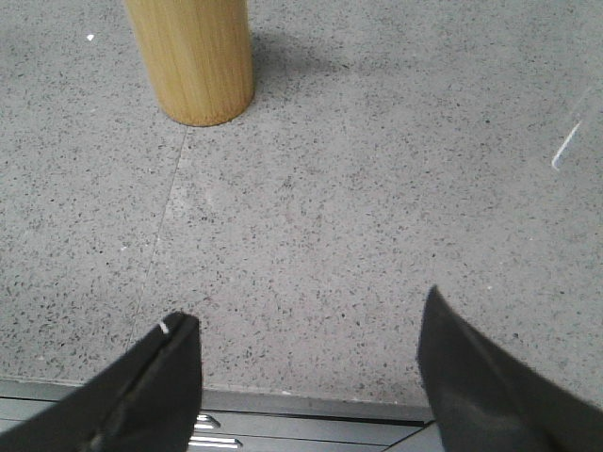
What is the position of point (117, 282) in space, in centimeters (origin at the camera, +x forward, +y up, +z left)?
(30.0, -4.4, 11.7)

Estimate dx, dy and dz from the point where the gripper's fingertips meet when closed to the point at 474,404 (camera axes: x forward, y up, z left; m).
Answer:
(-0.033, -0.002, -0.028)

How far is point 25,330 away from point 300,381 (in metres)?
0.17

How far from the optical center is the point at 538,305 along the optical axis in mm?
291

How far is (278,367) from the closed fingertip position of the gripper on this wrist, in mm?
166

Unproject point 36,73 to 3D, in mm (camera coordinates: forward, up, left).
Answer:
(400, 121, 224)

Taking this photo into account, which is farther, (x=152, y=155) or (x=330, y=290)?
(x=152, y=155)

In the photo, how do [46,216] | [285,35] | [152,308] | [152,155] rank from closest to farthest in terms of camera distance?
1. [152,308]
2. [46,216]
3. [152,155]
4. [285,35]

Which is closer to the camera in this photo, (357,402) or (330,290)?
(357,402)

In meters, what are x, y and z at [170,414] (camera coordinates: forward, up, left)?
(0.094, -0.040, 0.026)

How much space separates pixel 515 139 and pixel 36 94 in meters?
0.39

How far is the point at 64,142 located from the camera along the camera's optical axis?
1.181 ft

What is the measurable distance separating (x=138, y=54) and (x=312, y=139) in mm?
182

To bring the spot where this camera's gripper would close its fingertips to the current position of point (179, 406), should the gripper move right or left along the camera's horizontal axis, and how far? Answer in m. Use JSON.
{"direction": "left", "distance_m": 0.028}

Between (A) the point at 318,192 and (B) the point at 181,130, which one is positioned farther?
(B) the point at 181,130

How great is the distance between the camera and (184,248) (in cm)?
31.3

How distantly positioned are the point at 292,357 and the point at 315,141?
166mm

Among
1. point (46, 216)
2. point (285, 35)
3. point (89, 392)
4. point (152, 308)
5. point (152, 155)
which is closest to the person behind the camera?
point (89, 392)

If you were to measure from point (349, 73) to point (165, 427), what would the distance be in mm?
356

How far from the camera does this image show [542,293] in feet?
0.97

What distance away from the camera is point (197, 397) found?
0.11 meters

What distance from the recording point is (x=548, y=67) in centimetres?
40.3

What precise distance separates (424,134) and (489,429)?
1.019 ft

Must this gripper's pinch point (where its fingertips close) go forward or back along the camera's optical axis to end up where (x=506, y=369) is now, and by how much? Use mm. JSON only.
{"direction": "back", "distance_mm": 35}

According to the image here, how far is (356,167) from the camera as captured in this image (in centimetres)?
34.8

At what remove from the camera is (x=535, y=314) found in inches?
11.34

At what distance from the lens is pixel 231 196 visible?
334 mm
